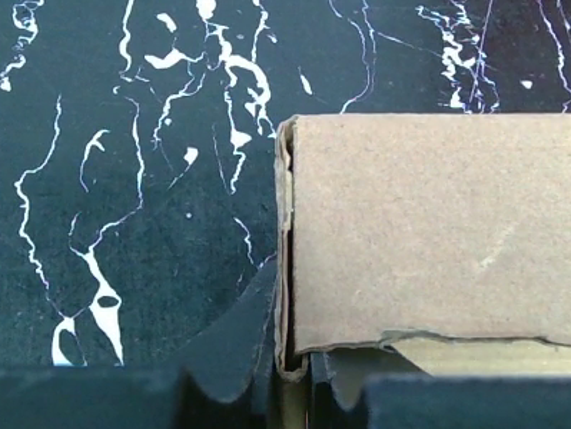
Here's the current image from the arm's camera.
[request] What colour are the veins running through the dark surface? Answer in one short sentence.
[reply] The veins are white.
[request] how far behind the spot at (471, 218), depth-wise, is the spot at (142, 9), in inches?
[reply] 6.0 in
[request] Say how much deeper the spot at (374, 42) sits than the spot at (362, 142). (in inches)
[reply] 5.8 in
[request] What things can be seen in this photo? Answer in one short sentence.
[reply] A cardboard box, a dark marbled surface with white veins, and the dark jaws of a gripper are in view.
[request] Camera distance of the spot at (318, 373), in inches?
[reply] 3.2 in
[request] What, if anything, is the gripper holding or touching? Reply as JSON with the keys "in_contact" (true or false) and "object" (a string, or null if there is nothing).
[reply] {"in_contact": true, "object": "edge of a cardboard box"}
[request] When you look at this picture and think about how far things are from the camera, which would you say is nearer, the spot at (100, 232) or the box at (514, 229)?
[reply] The box at (514, 229)
